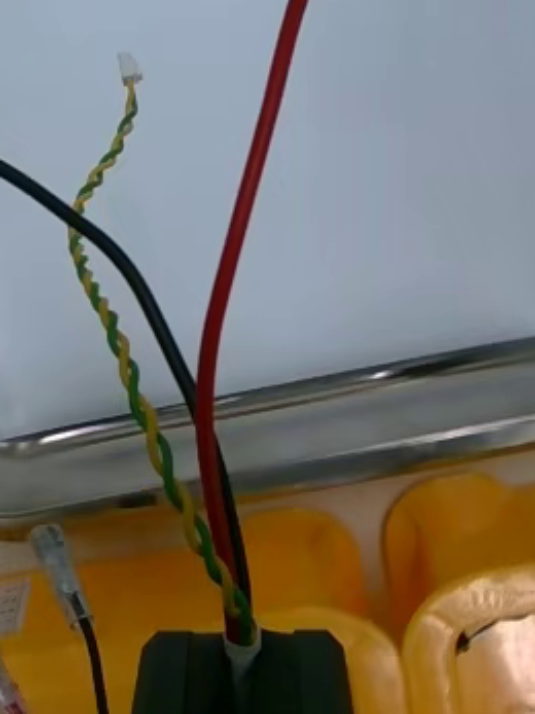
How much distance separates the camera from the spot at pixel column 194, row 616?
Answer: 254 mm.
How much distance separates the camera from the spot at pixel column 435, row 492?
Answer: 295 mm.
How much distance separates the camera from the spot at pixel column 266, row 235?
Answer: 261 mm.
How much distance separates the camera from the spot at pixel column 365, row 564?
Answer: 307 mm.
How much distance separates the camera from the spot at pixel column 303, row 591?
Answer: 254 mm.
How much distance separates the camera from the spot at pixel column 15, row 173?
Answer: 248 mm.
